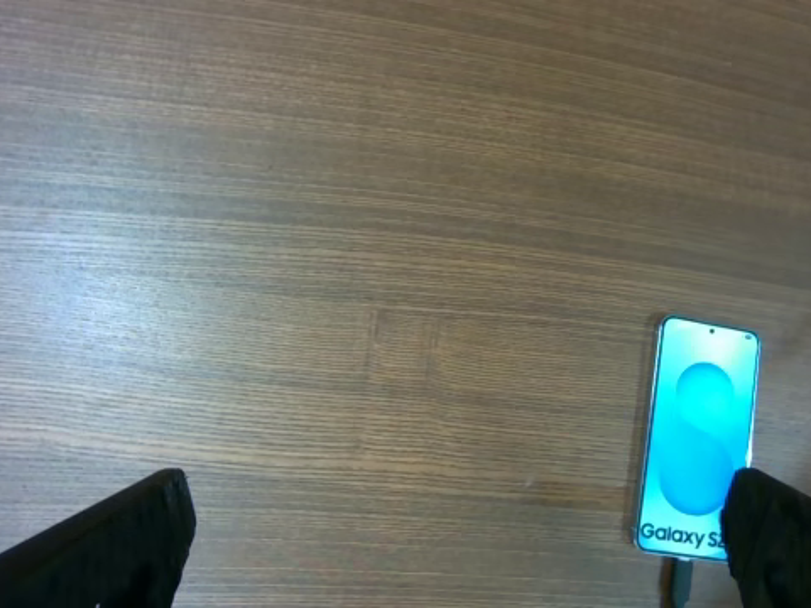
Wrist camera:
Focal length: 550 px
sideways alignment to the phone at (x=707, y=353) - right 157 millimeters
the phone approach depth from fingertips - 230 millimeters
